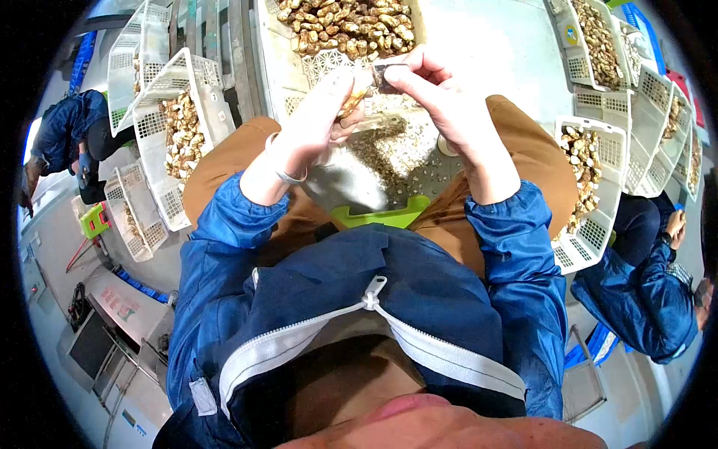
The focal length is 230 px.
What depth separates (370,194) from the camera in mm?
827

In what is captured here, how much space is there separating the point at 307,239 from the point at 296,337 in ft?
0.960

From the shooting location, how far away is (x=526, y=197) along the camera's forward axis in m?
0.206

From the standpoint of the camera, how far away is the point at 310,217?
1.492 feet

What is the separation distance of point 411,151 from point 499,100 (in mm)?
355

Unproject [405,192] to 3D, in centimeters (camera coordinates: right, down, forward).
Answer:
(12.0, -11.9, 81.1)

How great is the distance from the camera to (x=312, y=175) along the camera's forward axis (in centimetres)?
81.6

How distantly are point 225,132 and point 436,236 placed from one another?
575 mm

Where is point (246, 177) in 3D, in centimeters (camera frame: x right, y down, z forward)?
(-14.9, -5.8, 23.9)

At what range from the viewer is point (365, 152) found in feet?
2.460

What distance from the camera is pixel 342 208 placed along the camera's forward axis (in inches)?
33.24

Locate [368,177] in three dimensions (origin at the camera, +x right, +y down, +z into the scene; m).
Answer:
(-0.011, -0.169, 0.798)

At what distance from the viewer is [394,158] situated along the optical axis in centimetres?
75.1

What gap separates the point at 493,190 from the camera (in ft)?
0.708

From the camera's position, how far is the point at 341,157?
77.0cm
